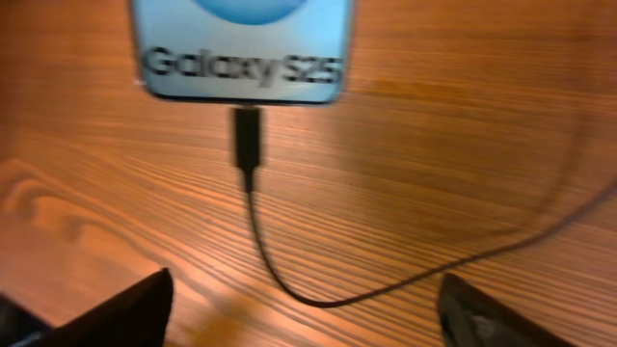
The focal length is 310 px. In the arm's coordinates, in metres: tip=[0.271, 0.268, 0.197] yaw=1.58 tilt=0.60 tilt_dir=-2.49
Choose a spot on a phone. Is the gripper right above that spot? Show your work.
Phone: at (229, 51)
Where the gripper would land: (392, 219)
Offset right in the picture ≈ -0.021 m
Offset up in the picture ≈ 0.073 m
Picture right, in the arm's axes = (cos(yaw), sin(yaw)) = (cos(1.58), sin(1.58)) = (-0.009, 1.000)
Picture up, in the arm's axes = (-sin(yaw), cos(yaw)) = (-1.000, -0.009)
Move = offset right × picture right + offset up × picture up = -0.021 × (-0.009, 1.000) + 0.073 × (-1.000, -0.009) = (-0.073, -0.022) m
New position = tip + move = (0.271, 0.268) + (-0.073, -0.022) = (0.198, 0.246) m
Length of the move = √((-0.073)² + (-0.022)²) = 0.076 m
Lined up (within 0.02 m)? 0.076 ≥ 0.02, so no
